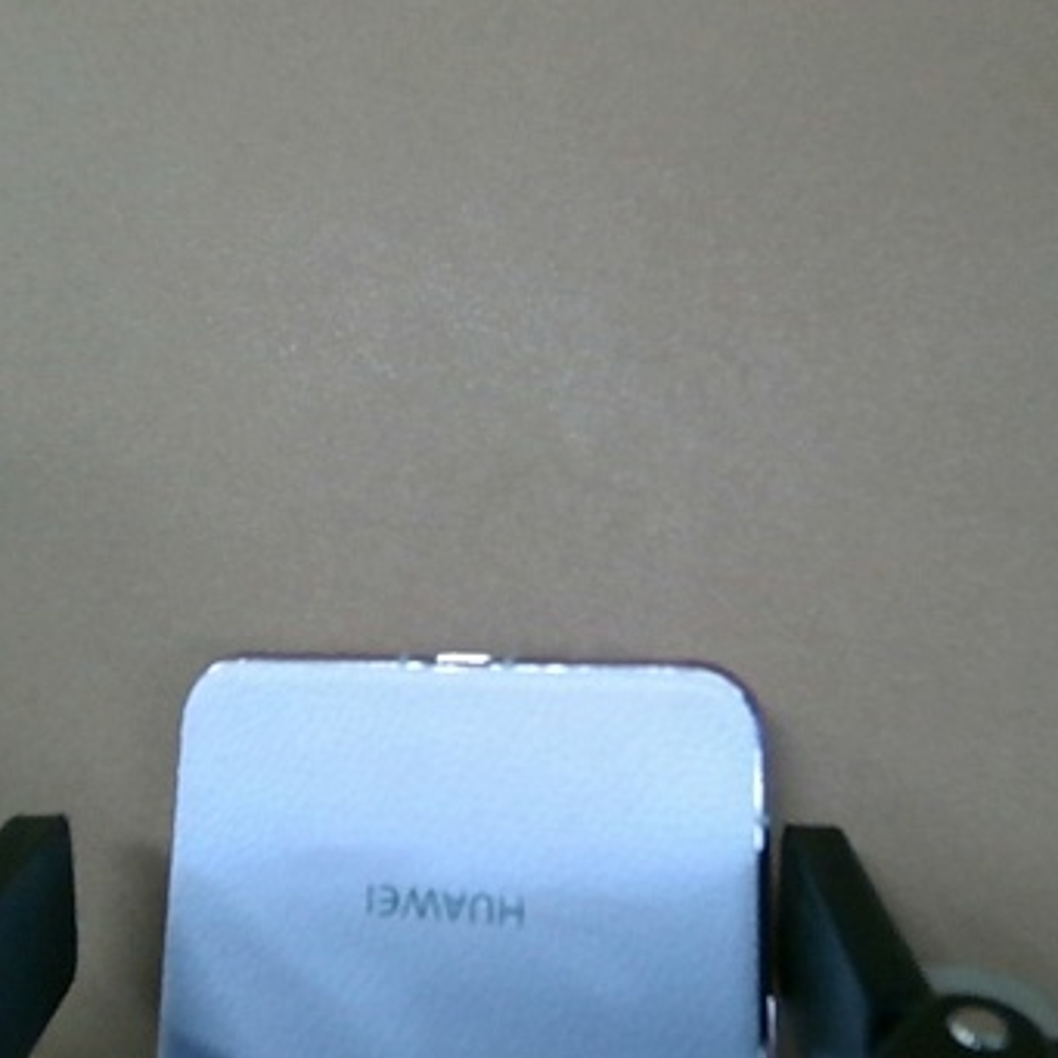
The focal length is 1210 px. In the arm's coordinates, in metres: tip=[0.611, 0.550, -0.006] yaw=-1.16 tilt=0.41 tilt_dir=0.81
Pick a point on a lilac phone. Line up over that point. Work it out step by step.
Lilac phone: at (466, 913)
Going straight down, the gripper lands at: (437, 854)
Error right in the picture: about 0.007 m
Error up in the picture: about -0.005 m
Picture right, in the arm's axes = (cos(yaw), sin(yaw)) = (cos(-1.16), sin(-1.16)) = (0.399, -0.917)
Picture up, in the arm's axes = (-sin(yaw), cos(yaw)) = (0.917, 0.399)
Move = error right * picture right + error up * picture up = 0.007 * (0.399, -0.917) + (-0.005) * (0.917, 0.399) = (-0.002, -0.008) m
Goal = tip + move = (0.611, 0.550) + (-0.002, -0.008) = (0.609, 0.542) m
Length of the move = sqrt((-0.002)^2 + (-0.008)^2) = 0.008 m
Already lined up (within 0.02 m)? 0.008 < 0.02, so yes
